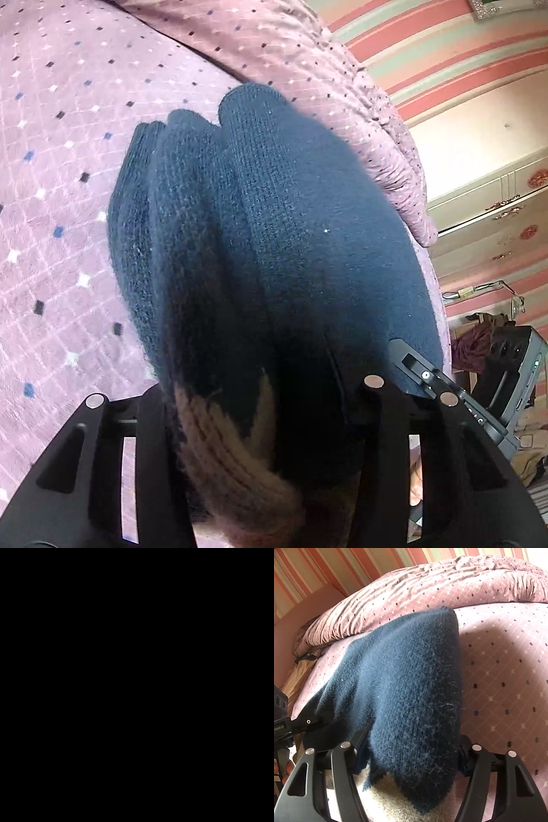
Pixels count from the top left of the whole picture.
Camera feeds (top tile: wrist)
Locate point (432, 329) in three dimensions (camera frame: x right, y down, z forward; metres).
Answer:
(0.123, 0.043, 0.172)

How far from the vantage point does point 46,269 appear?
0.370ft

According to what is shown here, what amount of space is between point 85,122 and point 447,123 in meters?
1.806

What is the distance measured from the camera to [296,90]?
0.371m

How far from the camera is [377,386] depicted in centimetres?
7.7

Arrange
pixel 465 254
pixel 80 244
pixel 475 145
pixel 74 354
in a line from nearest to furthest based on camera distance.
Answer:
pixel 74 354, pixel 80 244, pixel 475 145, pixel 465 254

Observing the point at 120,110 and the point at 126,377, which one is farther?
the point at 120,110

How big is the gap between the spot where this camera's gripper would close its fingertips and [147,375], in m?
0.085

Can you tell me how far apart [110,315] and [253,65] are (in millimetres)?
408

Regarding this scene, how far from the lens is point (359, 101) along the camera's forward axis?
1.614 ft

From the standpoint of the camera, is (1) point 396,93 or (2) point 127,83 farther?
(1) point 396,93

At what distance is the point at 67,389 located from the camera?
4.00 inches

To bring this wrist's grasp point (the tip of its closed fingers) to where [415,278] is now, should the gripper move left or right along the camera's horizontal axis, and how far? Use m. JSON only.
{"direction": "right", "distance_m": 0.110}

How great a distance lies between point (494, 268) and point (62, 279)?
9.400 feet

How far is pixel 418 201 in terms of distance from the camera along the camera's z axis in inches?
30.33

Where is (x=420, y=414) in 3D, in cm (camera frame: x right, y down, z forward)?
(4.9, 4.7, 6.8)

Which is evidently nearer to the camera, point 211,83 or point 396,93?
point 211,83

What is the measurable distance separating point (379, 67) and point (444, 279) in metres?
1.960

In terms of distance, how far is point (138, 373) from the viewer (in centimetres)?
14.0

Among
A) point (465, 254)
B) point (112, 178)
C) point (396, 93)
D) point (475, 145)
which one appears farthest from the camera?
point (465, 254)

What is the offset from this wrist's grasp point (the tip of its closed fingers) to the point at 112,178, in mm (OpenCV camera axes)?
(-120, -106, 31)

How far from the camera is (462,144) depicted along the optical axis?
3.545ft

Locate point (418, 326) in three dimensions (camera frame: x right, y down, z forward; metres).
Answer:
(0.101, 0.037, 0.160)

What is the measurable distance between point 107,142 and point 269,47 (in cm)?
31.8

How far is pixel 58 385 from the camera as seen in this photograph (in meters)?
0.099

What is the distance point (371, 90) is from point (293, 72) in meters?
0.363

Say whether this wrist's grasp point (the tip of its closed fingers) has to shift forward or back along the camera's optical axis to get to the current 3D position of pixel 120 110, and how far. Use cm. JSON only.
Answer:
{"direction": "forward", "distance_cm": 4.3}
